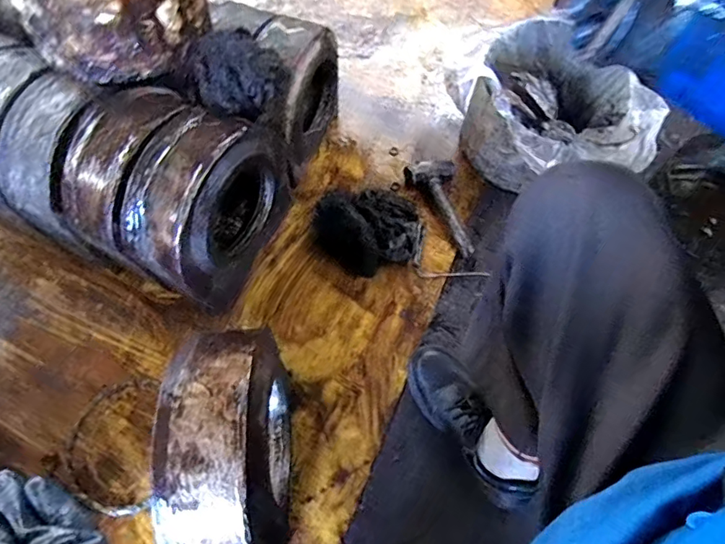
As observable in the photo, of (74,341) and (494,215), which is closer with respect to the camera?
(74,341)

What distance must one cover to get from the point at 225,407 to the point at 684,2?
54.4cm

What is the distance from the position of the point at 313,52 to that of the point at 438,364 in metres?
0.567

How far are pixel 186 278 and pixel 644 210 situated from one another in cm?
60.7

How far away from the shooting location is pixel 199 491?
1.628ft

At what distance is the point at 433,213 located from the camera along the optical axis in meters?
0.963

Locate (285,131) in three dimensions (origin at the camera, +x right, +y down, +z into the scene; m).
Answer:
(-0.134, -0.245, 0.842)

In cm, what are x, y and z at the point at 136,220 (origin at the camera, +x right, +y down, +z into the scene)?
(-32.1, -7.3, 68.7)

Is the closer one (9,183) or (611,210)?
(611,210)

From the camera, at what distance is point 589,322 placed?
0.448 m

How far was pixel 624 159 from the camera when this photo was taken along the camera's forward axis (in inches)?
32.60

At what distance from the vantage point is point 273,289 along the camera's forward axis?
900 mm

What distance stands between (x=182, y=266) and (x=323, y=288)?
274mm

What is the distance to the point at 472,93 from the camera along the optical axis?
3.028 ft

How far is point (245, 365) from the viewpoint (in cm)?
55.8

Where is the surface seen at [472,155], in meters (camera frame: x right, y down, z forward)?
(0.229, -0.242, 1.009)

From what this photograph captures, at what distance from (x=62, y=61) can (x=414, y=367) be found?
719 mm

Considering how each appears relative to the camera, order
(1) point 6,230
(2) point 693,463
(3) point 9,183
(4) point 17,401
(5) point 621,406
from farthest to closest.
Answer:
(1) point 6,230 > (4) point 17,401 > (3) point 9,183 > (5) point 621,406 > (2) point 693,463

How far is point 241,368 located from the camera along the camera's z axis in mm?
555

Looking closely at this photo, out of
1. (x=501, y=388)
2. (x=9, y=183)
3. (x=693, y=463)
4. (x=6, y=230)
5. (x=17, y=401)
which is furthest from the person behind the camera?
(x=6, y=230)

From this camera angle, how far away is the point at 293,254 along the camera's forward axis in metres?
0.925

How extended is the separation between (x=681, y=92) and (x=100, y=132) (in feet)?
2.337

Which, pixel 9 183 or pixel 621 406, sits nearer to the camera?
pixel 621 406
